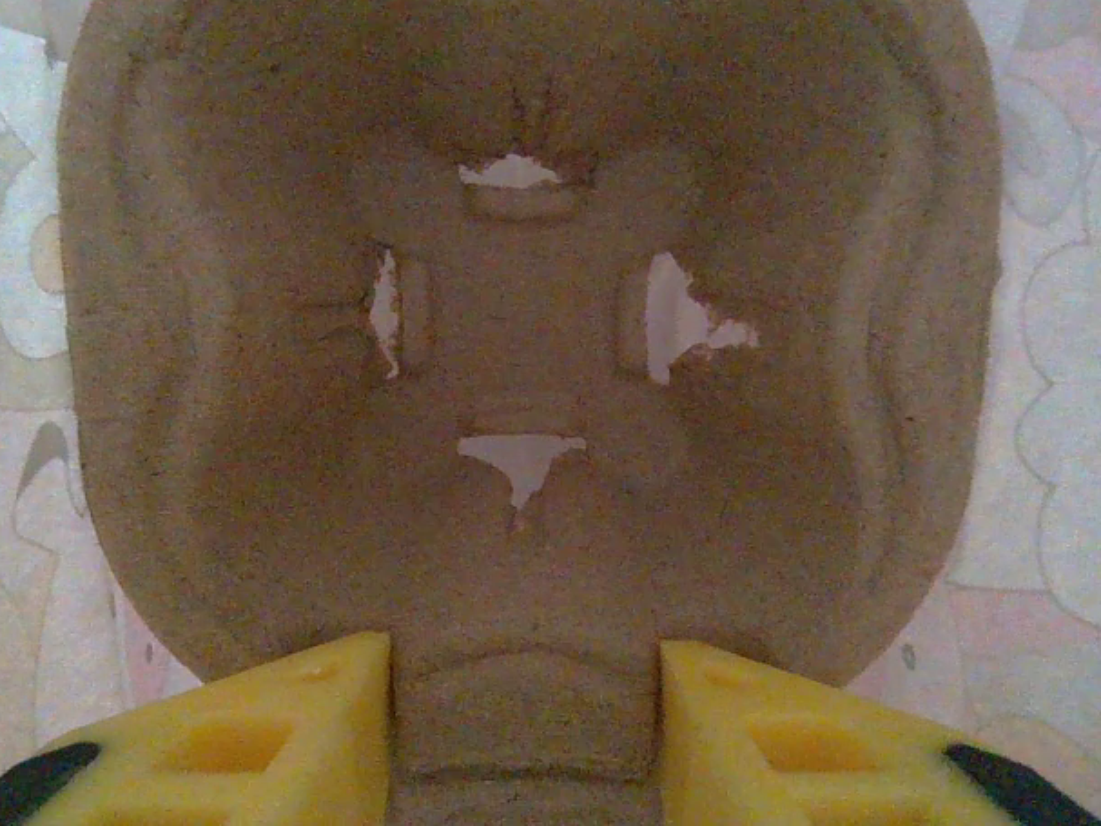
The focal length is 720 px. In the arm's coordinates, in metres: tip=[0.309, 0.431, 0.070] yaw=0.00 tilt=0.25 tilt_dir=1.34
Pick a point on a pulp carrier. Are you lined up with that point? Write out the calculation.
Pulp carrier: at (521, 318)
Where the gripper would land: (523, 668)
Offset right in the picture ≈ 0.001 m
Offset up in the picture ≈ 0.042 m
Picture right, in the arm's axes = (cos(yaw), sin(yaw)) = (cos(0.00), sin(0.00)) = (1.000, 0.000)
Picture up, in the arm's axes = (-sin(yaw), cos(yaw)) = (0.000, 1.000)
Move = offset right × picture right + offset up × picture up = 0.001 × (1.000, 0.000) + 0.042 × (0.000, 1.000) = (0.001, 0.042) m
New position = tip + move = (0.309, 0.431) + (0.001, 0.042) = (0.310, 0.473) m
Length of the move = √(0.001² + 0.042²) = 0.042 m
Lined up (within 0.02 m)? 0.042 ≥ 0.02, so no
